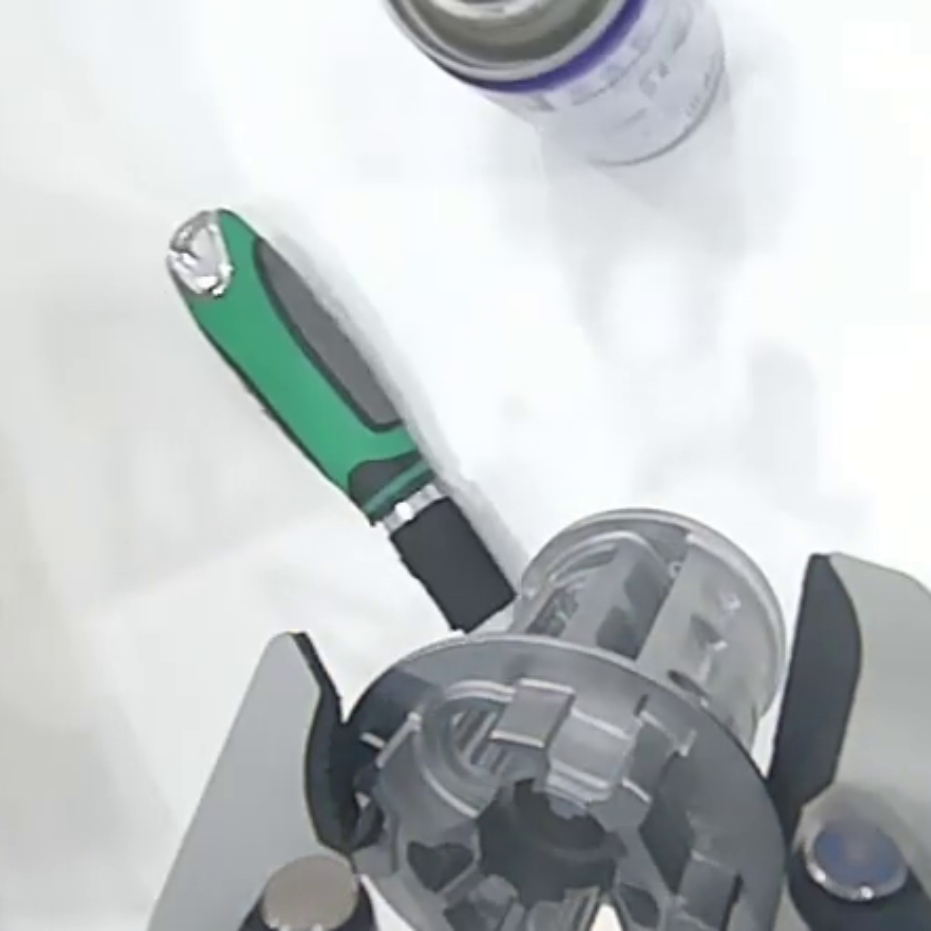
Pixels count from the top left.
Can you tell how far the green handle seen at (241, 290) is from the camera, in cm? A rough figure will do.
25 centimeters

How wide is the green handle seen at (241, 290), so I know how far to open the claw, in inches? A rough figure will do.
1 inch

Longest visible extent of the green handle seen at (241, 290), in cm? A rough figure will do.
9 centimeters

